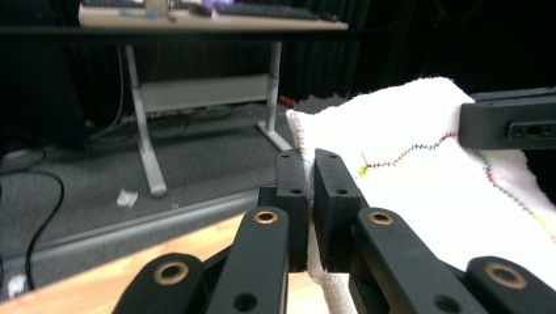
Query: Roughly how far is the spot at (x=446, y=105) from the spot at (x=13, y=123) in the actual scene? Roughly is fine. Reply in plain English.
Result: Looks like 1.8 m.
Query: Roughly how far is the spot at (x=36, y=183) from the white towel seen at (x=420, y=190) in the actual scene? Roughly is fine. Reply in plain English.
Result: Looks like 1.6 m.
Query: Roughly how far is the spot at (x=266, y=89) from the spot at (x=428, y=105) in the actual scene? Roughly is fine. Reply in plain English.
Result: Looks like 1.6 m.
Query: Roughly how far is the spot at (x=230, y=138) from the spot at (x=47, y=207) in the actual scene? Roughly is fine. Reply in plain English.
Result: Looks like 1.0 m.
Query: Would you say the spot at (x=13, y=123) lies more than 0.57 m from where the camera is?
Result: yes
Query: Measured from the camera, is the white towel seen at (x=420, y=190) farther than the spot at (x=36, y=183)?
Result: no
